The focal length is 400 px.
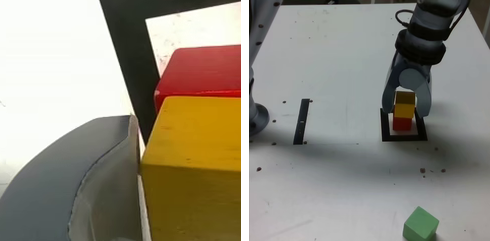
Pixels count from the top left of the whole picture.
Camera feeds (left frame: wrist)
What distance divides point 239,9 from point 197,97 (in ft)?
0.162

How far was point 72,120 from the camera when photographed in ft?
0.725

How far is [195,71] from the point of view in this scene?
0.158 m

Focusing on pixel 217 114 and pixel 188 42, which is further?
pixel 188 42

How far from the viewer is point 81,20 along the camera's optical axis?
0.613ft

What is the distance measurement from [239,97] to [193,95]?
0.053ft

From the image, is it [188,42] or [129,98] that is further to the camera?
[129,98]

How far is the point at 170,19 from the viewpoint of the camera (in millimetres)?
174

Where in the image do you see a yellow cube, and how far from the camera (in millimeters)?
(212, 175), 110 millimeters

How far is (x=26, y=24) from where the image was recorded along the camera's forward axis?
196 mm

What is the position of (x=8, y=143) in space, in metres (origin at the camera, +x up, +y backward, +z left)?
(-0.015, -0.246, 0.069)

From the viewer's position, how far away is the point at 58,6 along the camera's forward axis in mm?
186

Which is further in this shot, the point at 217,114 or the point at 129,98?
the point at 129,98

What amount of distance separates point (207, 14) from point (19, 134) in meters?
0.130

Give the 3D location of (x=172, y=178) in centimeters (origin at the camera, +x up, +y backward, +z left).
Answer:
(-1.7, -11.4, -1.5)

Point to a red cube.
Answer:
(217, 70)

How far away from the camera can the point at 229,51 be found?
167 millimetres

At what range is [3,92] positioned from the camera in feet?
0.737
